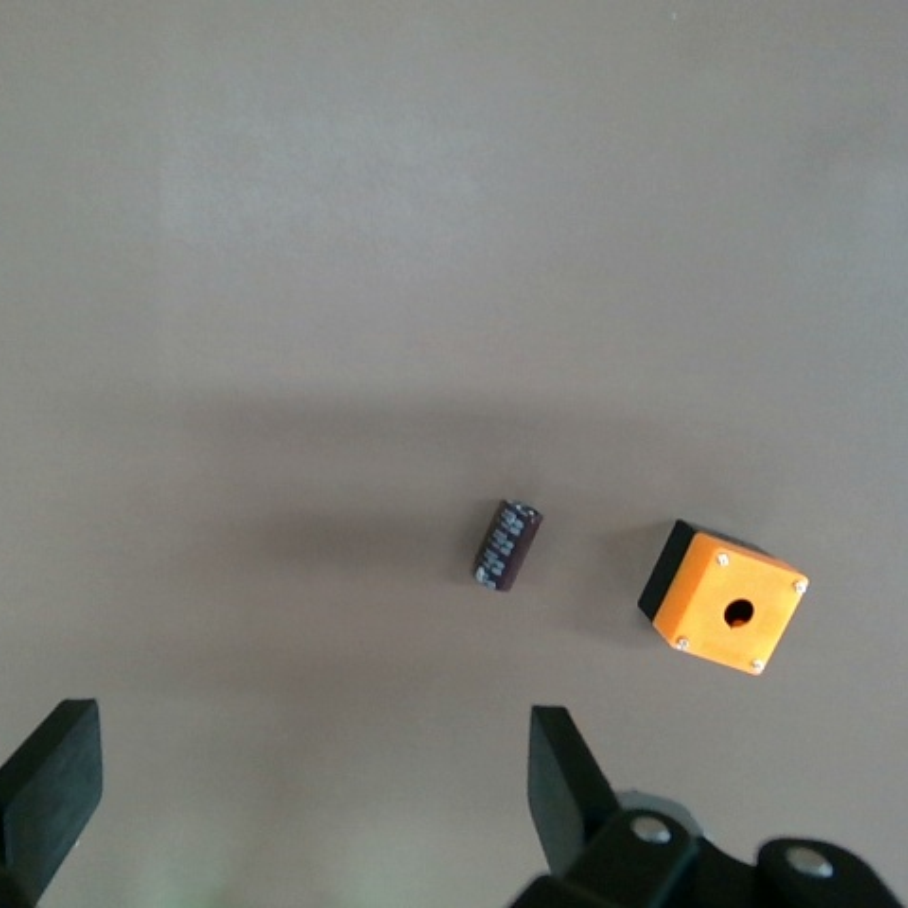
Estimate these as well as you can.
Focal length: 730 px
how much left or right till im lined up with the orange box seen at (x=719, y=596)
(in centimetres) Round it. Right: 25 centimetres
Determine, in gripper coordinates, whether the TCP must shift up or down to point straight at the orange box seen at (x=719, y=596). Down
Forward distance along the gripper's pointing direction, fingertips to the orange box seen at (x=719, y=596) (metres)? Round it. 0.32 metres
